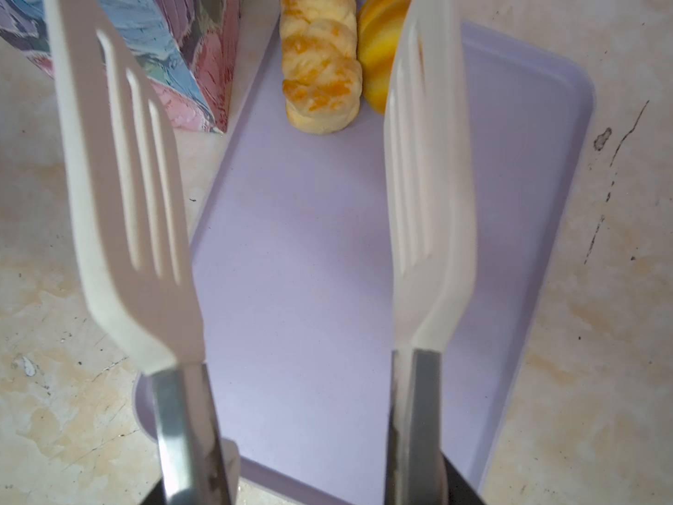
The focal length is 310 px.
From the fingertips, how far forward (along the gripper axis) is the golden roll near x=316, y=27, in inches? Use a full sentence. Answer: The approach depth from the fingertips to the golden roll near x=316, y=27 is about 8.0 in.
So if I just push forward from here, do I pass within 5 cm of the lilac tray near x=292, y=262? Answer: Yes
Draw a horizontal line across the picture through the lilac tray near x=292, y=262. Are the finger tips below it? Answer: Yes.
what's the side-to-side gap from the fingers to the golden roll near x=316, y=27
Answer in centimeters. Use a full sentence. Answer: Taken left-right from the claw, the golden roll near x=316, y=27 is located 1.1 cm right.
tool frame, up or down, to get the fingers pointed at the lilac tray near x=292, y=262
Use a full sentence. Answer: For pointing at the lilac tray near x=292, y=262, the required vertical shift in the gripper's own frame is down.
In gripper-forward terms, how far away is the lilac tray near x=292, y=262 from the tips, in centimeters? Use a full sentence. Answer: In the gripper's forward direction, the gap from the tips to the lilac tray near x=292, y=262 measures 16.6 cm.
